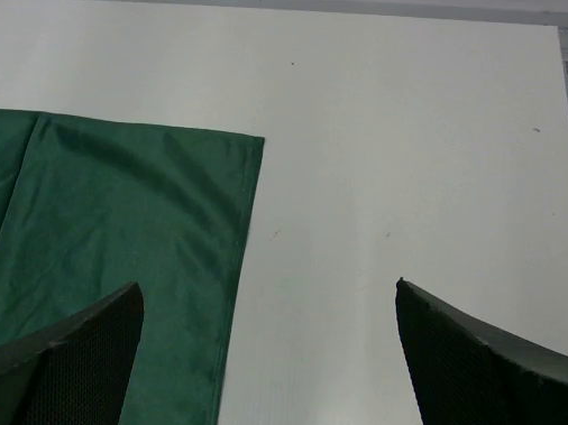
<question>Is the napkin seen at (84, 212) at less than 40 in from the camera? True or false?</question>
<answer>true</answer>
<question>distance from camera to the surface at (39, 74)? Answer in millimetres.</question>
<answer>Approximately 488 mm.</answer>
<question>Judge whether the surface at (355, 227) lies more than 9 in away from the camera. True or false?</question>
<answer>true</answer>
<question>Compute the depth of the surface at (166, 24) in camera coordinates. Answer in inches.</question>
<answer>Its depth is about 20.0 in.</answer>
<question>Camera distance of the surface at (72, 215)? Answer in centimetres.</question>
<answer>Approximately 42.2 cm.</answer>
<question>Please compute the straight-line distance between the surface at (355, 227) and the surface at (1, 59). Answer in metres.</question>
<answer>roughly 0.444 m</answer>
